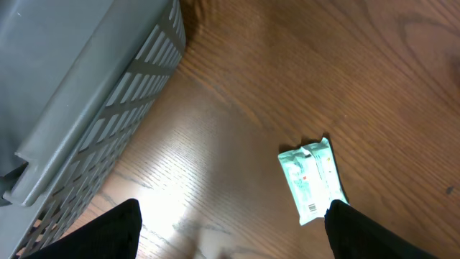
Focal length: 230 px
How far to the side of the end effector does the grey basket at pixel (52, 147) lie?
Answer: 8.6 cm to the left.
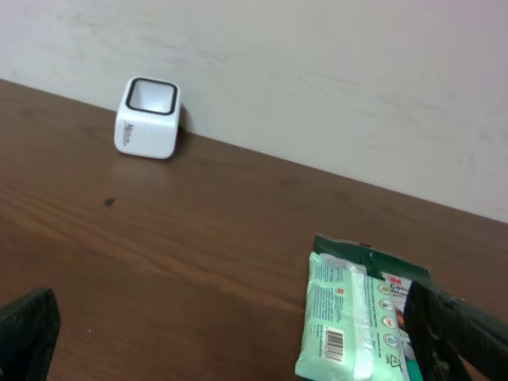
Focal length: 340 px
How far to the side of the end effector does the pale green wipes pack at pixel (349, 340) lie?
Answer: 9.7 cm to the right.
